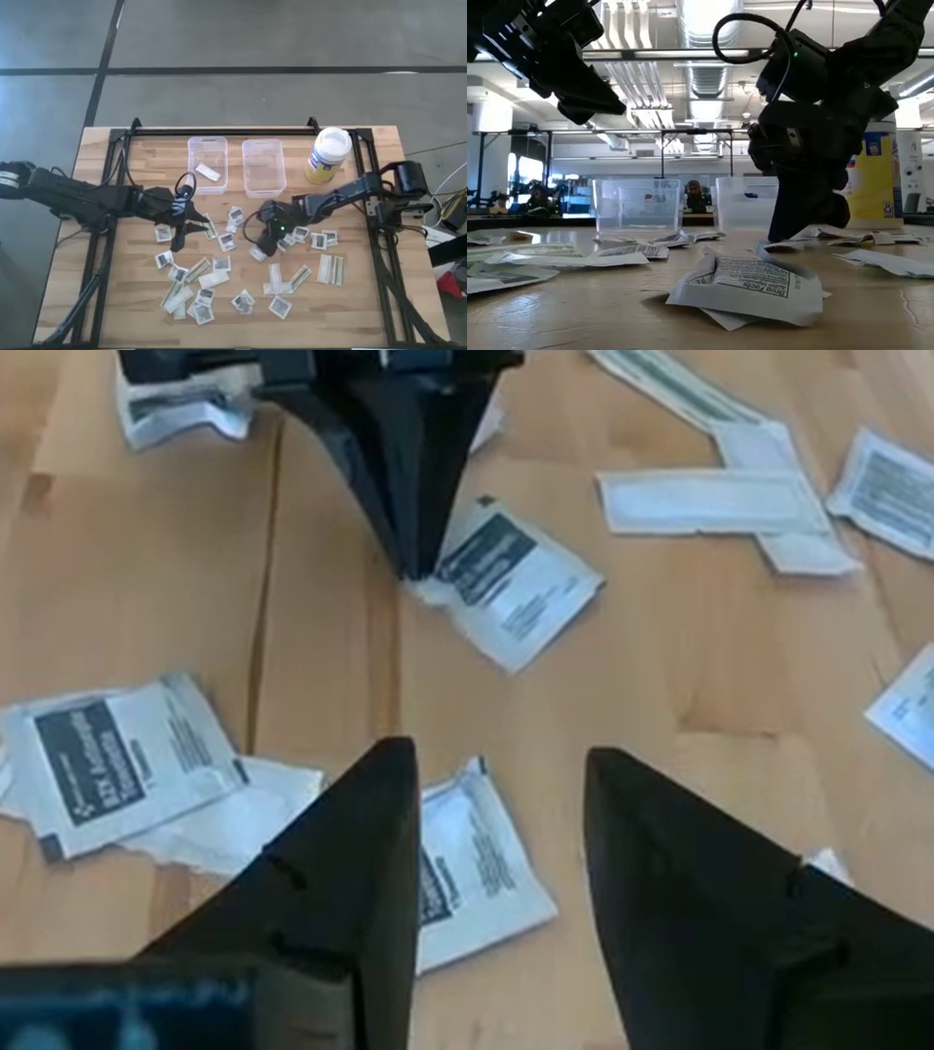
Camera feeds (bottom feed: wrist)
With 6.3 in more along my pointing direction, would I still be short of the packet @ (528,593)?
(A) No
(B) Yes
B
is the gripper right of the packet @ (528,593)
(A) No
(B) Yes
A
